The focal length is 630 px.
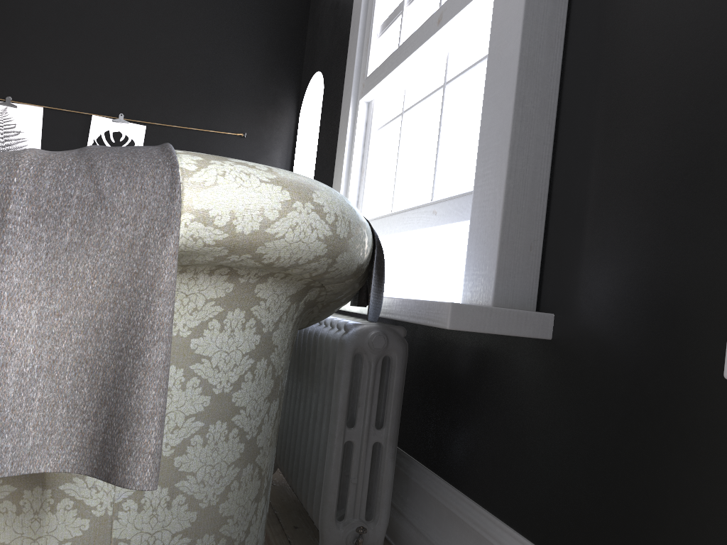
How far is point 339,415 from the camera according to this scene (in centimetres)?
204

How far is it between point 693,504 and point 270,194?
0.95m

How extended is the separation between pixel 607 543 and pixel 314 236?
0.91 m

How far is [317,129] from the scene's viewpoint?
212 inches

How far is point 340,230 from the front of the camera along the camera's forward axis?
125 centimetres

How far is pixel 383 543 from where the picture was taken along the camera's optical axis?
6.93ft

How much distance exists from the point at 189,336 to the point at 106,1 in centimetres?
470

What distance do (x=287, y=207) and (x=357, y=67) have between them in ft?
7.72

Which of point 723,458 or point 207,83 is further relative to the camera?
point 207,83

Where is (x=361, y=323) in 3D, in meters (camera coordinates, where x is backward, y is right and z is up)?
(-2.08, -0.01, -0.13)

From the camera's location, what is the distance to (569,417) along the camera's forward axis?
1.52 metres

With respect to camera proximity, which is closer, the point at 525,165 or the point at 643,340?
the point at 643,340

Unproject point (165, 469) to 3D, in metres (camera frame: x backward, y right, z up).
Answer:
(-1.23, -0.39, -0.36)

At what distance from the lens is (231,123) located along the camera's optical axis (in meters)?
5.26

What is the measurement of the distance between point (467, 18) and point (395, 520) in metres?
1.82

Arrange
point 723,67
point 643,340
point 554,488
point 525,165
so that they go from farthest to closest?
point 525,165 → point 554,488 → point 643,340 → point 723,67

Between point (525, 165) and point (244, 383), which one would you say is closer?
point (244, 383)

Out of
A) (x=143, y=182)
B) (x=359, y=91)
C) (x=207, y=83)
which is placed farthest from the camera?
(x=207, y=83)

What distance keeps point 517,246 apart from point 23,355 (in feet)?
3.91

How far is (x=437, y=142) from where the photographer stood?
7.76 feet

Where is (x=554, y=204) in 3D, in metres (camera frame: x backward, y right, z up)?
(-1.67, 0.51, 0.22)

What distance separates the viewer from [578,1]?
1672 millimetres

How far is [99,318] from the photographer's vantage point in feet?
3.19
